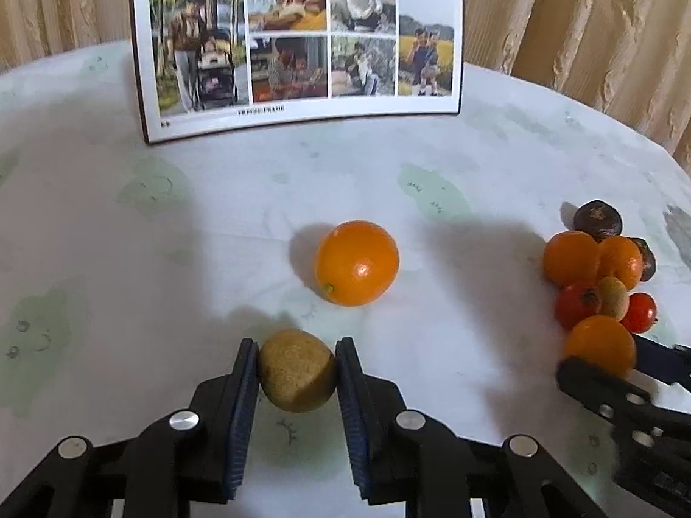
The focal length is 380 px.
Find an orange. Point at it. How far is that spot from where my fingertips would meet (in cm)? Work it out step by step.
Where the fingertips would meet: pixel (295, 351), depth ≈ 13.1 cm
Orange: pixel (356, 265), depth ≈ 15.5 cm
Ahead = object depth - fingertip depth = 15.5 - 13.1 = 2.4 cm
Right of the fingertips ≈ 2.5 cm
Down from the fingertips ≈ -3.0 cm
Distance = sqrt(ahead^2 + right^2 + down^2) = sqrt(2.4^2 + 2.5^2 + (-3.0)^2) = 4.6 cm
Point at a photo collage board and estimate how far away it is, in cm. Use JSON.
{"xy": [255, 37], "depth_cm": 23.8}
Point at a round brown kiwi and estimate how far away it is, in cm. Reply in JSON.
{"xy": [299, 372], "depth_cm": 10.7}
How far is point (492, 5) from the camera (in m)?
0.470
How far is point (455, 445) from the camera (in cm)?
6.5
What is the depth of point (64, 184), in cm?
21.5
